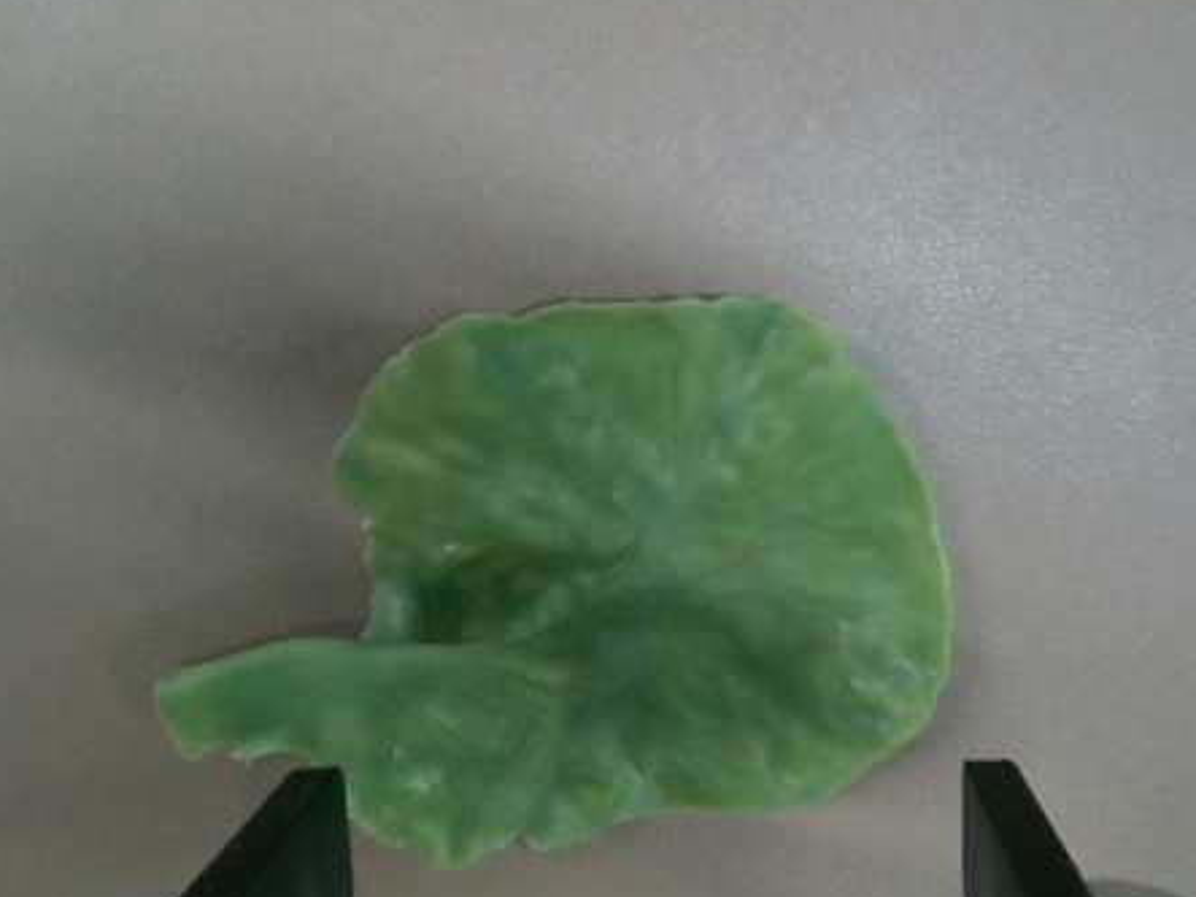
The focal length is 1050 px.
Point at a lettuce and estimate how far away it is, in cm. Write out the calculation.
Position in the image: (641, 611)
Edge pixels: (492, 313), (589, 837)
Apparent size = √((589 - 492)² + (837 - 313)²) = 533 px
Real size ≈ 10.1 cm
Distance = focal length · real size / apparent size = 1050 · 10.1 / 533 = 19.9 cm
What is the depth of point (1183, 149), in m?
0.190
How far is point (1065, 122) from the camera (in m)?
0.189
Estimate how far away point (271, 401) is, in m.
0.193
